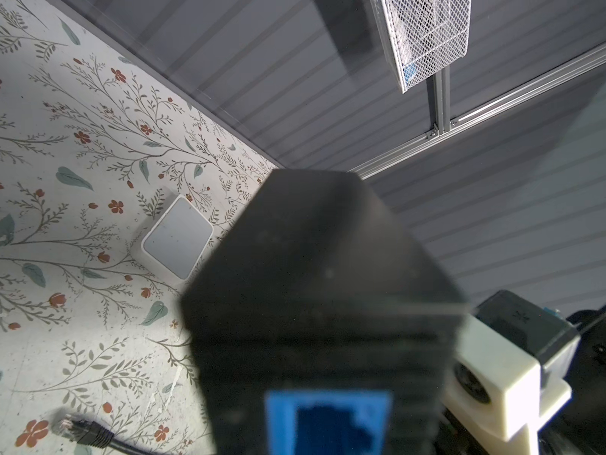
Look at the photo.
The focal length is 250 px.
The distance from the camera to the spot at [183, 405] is 11.7 inches.
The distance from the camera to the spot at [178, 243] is 13.3 inches.
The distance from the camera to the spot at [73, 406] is 8.8 inches.
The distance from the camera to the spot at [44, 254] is 9.5 inches.
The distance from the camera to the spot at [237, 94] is 21.5 inches.
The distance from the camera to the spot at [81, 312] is 9.8 inches.
